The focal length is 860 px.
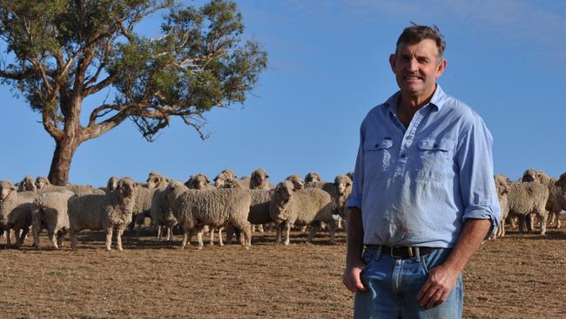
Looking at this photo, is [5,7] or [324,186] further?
[5,7]

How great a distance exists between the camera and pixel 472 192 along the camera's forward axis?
418 cm

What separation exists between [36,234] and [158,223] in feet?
11.9

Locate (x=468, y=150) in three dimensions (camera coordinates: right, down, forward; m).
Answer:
(0.91, -0.04, 4.22)

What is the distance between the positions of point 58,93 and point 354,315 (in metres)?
39.3

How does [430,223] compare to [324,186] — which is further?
[324,186]

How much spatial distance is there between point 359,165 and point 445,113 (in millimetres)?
551

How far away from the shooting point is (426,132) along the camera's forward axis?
169 inches

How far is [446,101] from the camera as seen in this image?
4.37 meters

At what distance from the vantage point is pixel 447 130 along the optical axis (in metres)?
4.25

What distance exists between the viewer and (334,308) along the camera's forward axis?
11.2 metres

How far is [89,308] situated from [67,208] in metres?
9.42

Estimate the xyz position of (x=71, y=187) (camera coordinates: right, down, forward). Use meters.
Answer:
(-7.10, 0.95, 28.92)

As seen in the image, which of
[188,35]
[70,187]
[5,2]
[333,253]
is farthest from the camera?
[188,35]

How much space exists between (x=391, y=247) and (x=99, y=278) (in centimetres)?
1089

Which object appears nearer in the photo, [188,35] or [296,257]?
[296,257]

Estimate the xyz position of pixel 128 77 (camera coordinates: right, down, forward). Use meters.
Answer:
(-7.22, -3.84, 40.22)

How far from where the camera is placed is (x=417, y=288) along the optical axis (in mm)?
4129

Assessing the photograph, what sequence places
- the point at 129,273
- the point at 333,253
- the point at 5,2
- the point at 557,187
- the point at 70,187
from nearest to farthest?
1. the point at 129,273
2. the point at 333,253
3. the point at 557,187
4. the point at 70,187
5. the point at 5,2

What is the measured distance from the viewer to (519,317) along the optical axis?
10.5 meters

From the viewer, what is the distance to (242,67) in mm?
44031

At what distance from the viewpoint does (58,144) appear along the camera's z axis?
41.0m

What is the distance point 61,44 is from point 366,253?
125 feet
